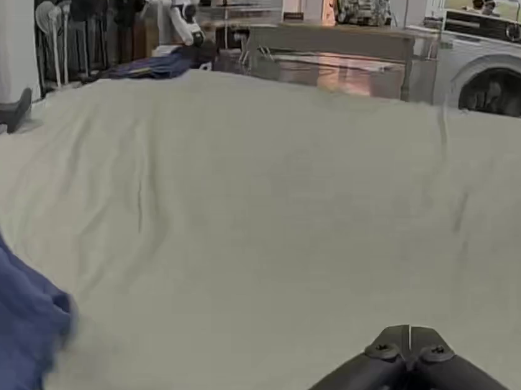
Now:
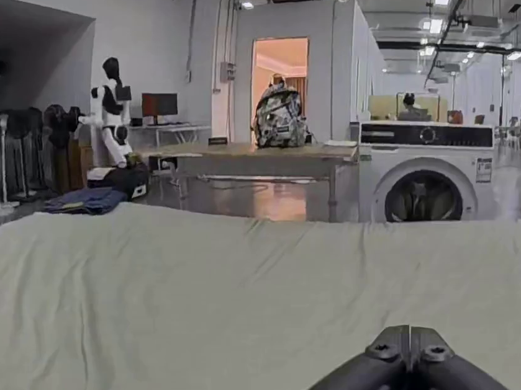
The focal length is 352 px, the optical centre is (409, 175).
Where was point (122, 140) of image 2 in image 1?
[190, 18]
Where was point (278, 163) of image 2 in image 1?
[356, 40]
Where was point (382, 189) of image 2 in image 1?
[460, 80]
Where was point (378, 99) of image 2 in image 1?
out of view
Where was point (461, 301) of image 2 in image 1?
out of view
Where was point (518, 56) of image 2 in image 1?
out of view
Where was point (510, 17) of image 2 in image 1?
out of view
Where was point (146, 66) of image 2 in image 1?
out of view
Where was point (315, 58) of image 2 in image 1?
out of view
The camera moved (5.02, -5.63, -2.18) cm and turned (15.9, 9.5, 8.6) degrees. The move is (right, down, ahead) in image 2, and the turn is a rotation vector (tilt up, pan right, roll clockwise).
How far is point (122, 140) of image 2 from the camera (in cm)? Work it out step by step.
Same point in image 1: (190, 18)
Lens distortion: too large to triangulate
Depth by eye ≈ 298.1 cm
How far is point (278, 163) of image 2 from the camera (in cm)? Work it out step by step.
Same point in image 1: (356, 40)
Lens distortion: too large to triangulate
Depth by eye ≈ 134.4 cm
